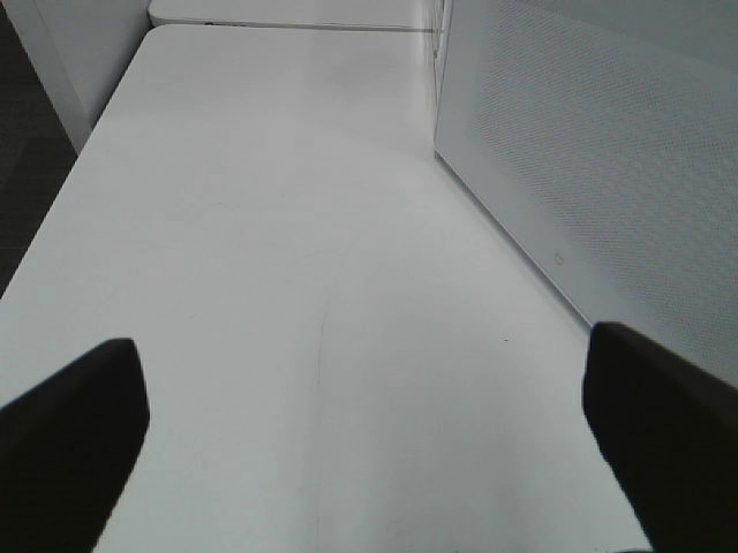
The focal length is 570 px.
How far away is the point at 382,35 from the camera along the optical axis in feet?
2.292

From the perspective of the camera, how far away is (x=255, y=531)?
0.327 metres

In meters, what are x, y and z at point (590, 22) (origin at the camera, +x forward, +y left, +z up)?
(0.317, -0.124, 0.127)

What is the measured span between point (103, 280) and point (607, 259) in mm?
369

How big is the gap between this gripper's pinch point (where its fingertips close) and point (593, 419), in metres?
0.048

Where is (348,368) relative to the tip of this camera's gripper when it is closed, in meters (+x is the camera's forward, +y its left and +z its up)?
(0.275, 0.012, -0.050)

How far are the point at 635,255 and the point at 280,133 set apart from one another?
0.356 meters

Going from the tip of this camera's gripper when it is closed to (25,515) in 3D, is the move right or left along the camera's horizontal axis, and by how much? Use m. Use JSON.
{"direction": "left", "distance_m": 0.048}

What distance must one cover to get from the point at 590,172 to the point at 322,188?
0.794ft

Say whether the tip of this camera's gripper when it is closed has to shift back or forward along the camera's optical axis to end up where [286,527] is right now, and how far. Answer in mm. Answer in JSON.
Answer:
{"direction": "forward", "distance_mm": 207}

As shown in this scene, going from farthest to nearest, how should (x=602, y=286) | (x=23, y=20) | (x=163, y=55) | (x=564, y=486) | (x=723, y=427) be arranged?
(x=163, y=55), (x=23, y=20), (x=602, y=286), (x=564, y=486), (x=723, y=427)

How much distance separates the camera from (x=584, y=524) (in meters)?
0.332

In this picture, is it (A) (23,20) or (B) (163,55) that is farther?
(B) (163,55)

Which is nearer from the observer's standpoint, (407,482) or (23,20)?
(407,482)

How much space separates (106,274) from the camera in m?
0.450

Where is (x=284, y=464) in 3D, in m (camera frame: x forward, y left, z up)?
(0.352, 0.051, -0.131)

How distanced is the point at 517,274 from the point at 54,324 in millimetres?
351

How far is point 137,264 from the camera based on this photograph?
458 millimetres

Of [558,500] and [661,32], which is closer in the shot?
[661,32]

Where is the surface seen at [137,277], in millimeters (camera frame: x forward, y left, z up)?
(449, 180, -20)

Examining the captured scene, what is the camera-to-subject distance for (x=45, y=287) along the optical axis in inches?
17.37

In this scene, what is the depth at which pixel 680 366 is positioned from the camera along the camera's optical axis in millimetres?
98

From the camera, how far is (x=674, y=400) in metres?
0.092

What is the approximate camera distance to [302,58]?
66.2cm

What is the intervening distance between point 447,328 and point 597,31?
0.710ft

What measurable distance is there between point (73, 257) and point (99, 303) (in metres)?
0.058

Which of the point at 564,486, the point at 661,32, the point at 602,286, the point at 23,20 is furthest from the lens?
the point at 23,20
